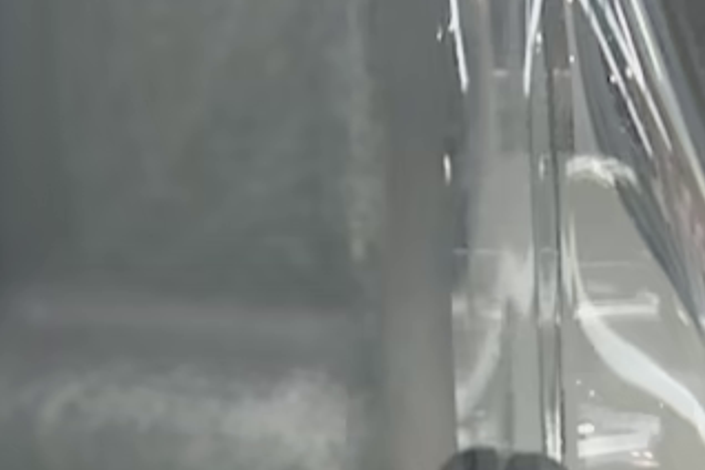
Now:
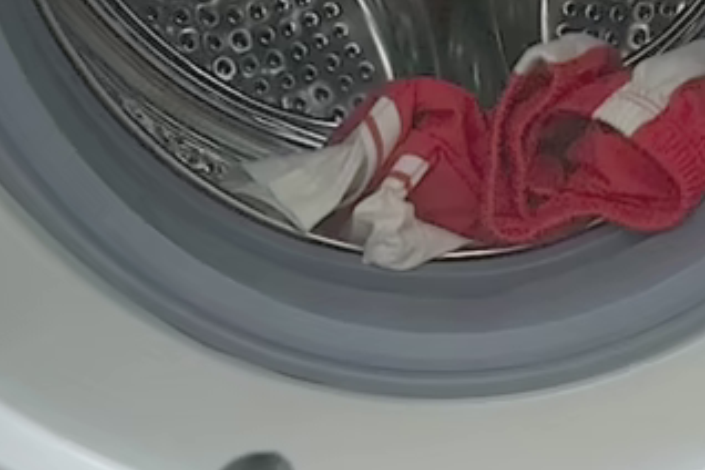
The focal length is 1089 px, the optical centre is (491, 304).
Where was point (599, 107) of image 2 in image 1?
out of view
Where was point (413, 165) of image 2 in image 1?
out of view
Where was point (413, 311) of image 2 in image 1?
out of view
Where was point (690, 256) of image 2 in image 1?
out of view
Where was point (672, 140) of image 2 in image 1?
out of view
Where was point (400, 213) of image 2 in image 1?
out of view
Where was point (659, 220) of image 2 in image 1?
out of view
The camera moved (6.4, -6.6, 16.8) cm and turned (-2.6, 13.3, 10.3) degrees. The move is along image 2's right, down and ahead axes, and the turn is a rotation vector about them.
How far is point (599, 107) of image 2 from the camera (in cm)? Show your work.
Match in image 1: out of view, so can't triangulate
Estimated depth ~ 39.8 cm
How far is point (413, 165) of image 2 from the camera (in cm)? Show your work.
Match in image 1: out of view, so can't triangulate
Estimated depth ~ 41.5 cm
